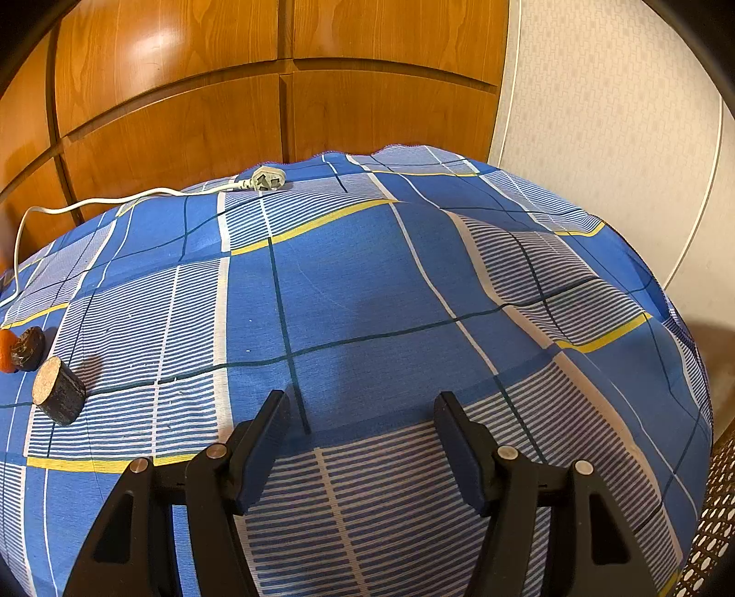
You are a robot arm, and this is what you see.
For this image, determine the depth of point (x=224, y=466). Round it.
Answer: 7 centimetres
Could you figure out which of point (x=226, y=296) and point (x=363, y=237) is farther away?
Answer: point (x=363, y=237)
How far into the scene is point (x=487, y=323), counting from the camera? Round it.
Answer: 16 centimetres
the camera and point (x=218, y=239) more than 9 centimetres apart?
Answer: yes
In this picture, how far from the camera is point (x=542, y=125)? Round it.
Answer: 33 centimetres
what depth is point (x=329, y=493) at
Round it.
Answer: 9 centimetres
